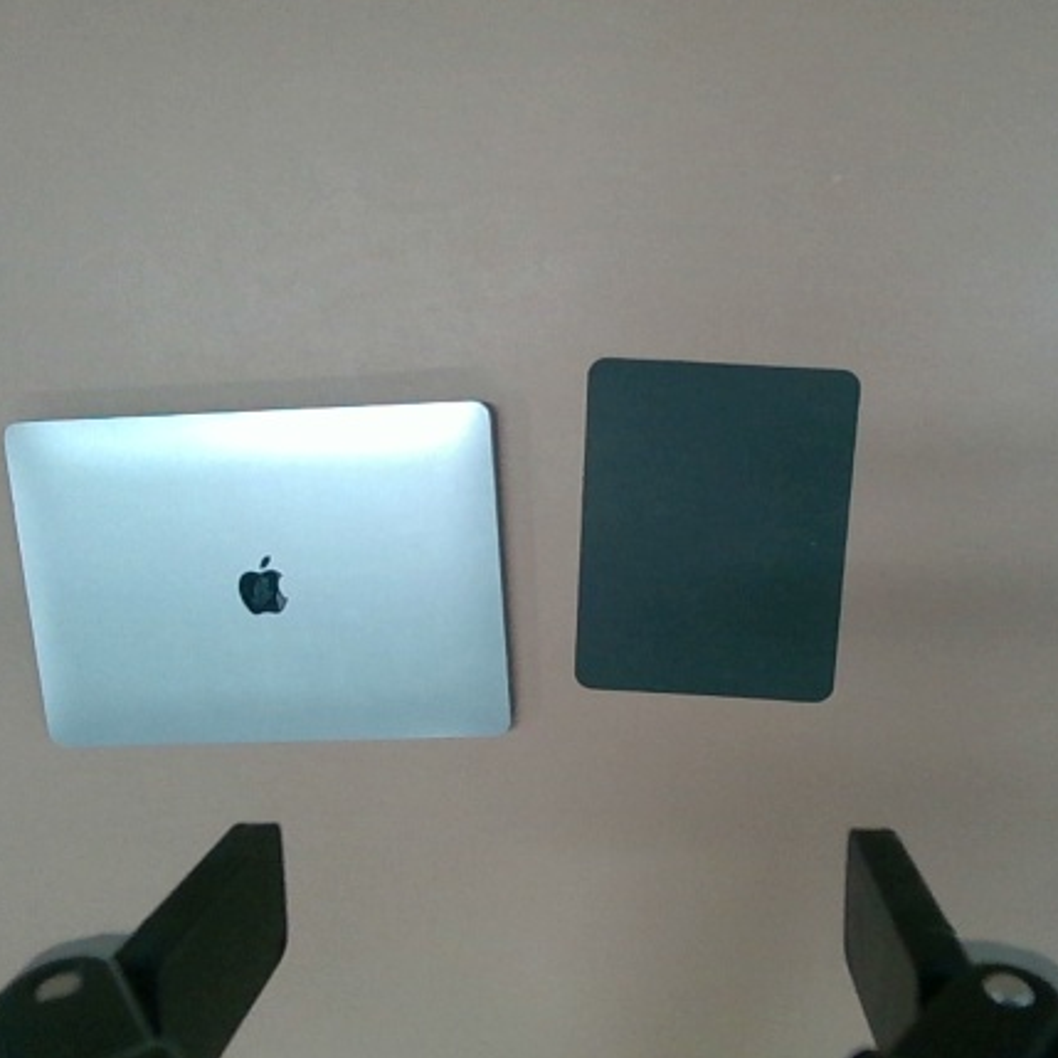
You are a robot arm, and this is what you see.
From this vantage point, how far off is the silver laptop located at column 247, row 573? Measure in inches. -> 23.5in.
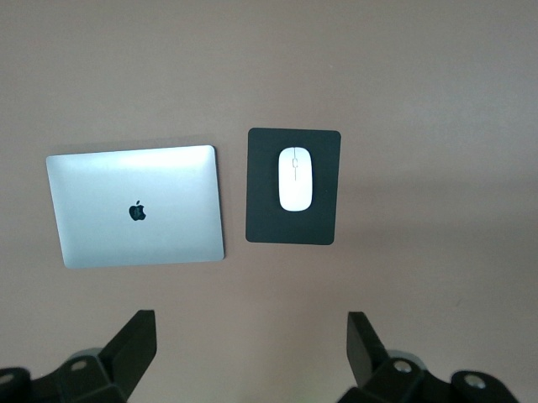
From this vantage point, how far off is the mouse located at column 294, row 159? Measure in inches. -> 22.2in.
